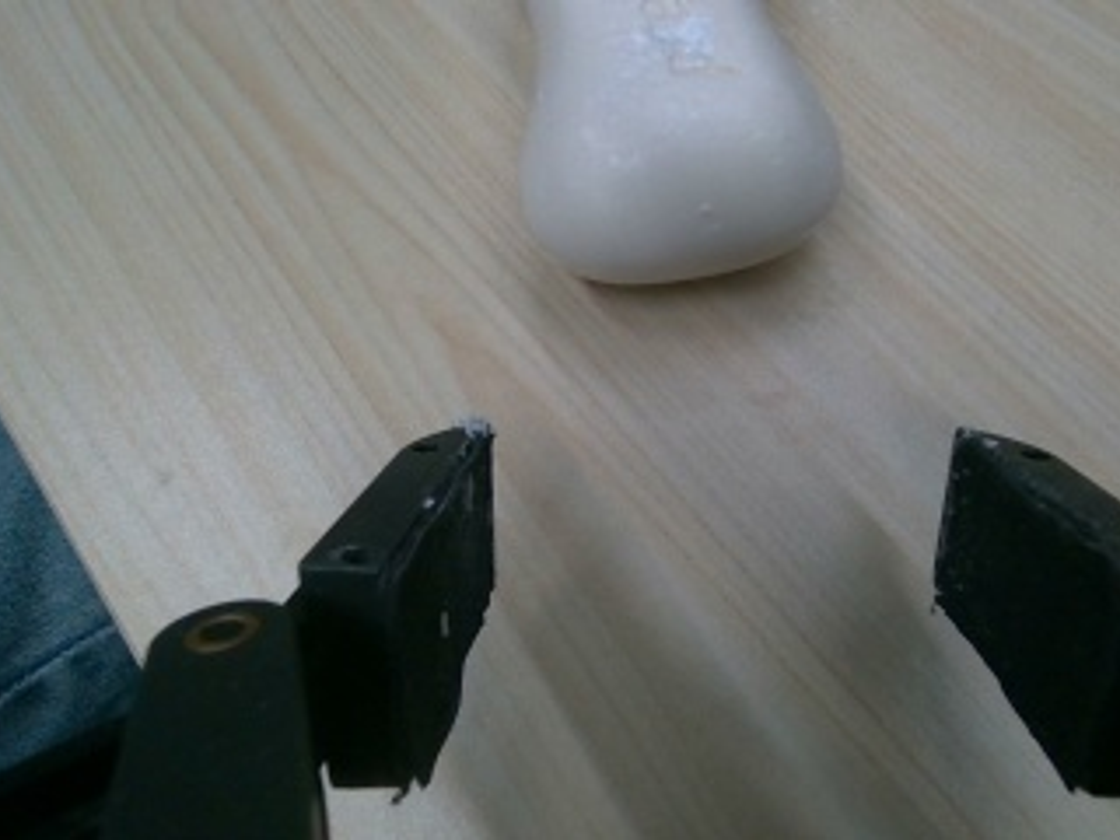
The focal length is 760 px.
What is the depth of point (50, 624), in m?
0.205
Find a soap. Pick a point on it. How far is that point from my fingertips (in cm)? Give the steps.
Where the fingertips would meet: pixel (702, 463), depth: about 11.2 cm
Soap: pixel (684, 141), depth: about 11.0 cm
Forward = object depth - fingertip depth = 11.0 - 11.2 = -0.2 cm
Right of the fingertips: about -0.3 cm
Down from the fingertips: about -4.7 cm
Straight-line distance = sqrt(forward^2 + right^2 + down^2) = sqrt((-0.2)^2 + (-0.3)^2 + (-4.7)^2) = 4.7 cm
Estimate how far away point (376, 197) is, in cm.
14.5
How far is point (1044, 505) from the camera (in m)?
0.075
